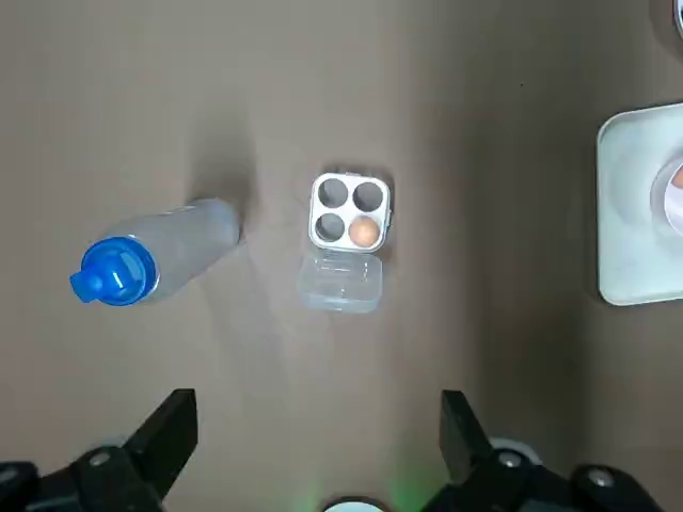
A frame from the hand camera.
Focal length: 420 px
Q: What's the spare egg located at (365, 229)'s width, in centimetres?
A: 3.8
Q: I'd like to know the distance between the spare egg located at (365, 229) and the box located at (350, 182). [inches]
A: 2.6
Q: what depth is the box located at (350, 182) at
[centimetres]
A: 55.1
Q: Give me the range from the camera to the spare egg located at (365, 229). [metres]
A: 0.548
